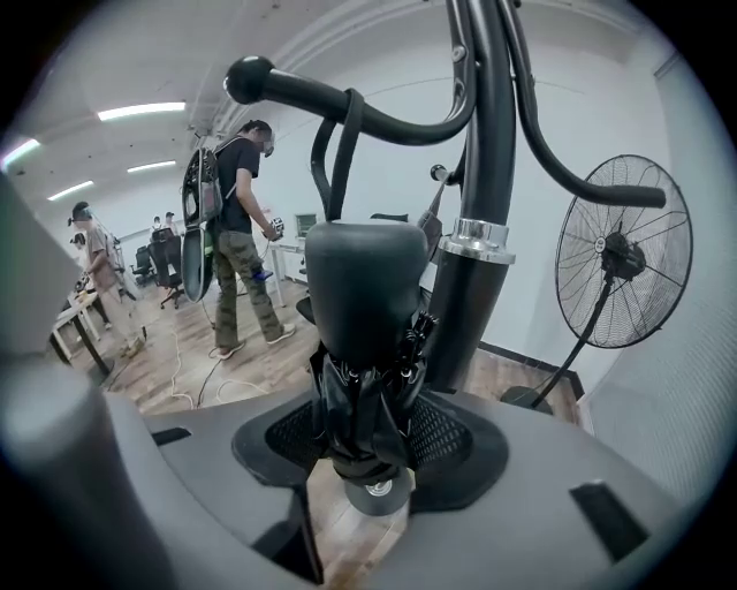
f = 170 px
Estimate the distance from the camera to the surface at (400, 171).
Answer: 1196 millimetres.
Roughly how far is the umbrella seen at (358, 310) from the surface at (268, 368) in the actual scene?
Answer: 1399 millimetres.
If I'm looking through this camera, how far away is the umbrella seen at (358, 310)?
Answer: 59 millimetres.
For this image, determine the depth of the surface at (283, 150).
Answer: 1762 millimetres.
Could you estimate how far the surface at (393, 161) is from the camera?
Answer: 1193 millimetres.
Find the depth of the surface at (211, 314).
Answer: 1705 millimetres.
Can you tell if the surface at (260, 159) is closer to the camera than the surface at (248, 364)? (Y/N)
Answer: N.
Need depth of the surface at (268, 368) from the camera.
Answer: 1123 millimetres.
